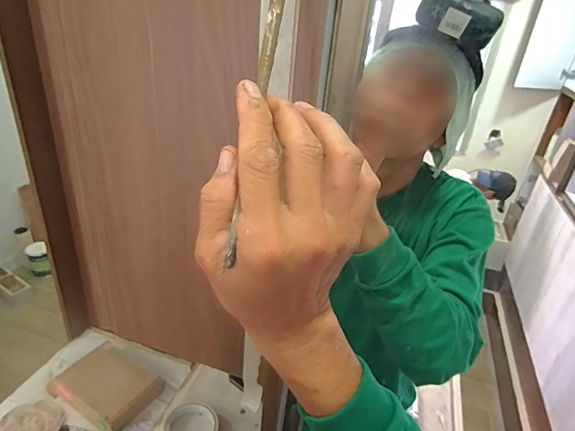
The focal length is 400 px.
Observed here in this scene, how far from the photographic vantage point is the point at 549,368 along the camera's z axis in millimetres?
2018

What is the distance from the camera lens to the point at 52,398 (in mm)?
1230

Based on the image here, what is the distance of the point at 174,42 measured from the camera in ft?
1.020

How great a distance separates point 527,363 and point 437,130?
7.376 feet

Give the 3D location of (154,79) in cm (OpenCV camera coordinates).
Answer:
(-11.0, -11.2, 32.9)

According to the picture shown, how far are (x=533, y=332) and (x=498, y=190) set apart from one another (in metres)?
0.856

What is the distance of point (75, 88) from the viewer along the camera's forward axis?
35.3 centimetres

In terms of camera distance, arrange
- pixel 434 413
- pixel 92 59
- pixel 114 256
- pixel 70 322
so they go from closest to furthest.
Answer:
1. pixel 92 59
2. pixel 114 256
3. pixel 70 322
4. pixel 434 413

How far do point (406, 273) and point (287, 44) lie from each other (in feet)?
0.930

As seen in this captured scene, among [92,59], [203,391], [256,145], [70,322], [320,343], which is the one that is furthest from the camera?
[70,322]

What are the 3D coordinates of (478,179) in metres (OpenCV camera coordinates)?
(1.201, -0.226, 2.611)

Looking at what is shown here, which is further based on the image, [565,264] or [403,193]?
[565,264]

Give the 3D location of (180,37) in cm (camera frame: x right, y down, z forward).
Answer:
(-8.1, -13.5, 30.6)

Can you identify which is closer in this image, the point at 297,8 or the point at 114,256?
the point at 297,8

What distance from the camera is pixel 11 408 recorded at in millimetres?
1168

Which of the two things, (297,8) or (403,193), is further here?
(403,193)

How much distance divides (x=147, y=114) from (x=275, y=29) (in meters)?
0.161

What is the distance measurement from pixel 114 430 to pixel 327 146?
1.259 meters

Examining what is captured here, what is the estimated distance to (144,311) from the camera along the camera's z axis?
17.80 inches

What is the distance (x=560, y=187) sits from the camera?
247.8 cm

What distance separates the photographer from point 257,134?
8.13 inches

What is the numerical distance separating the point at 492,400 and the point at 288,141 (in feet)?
9.039

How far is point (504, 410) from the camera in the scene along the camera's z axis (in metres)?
2.309
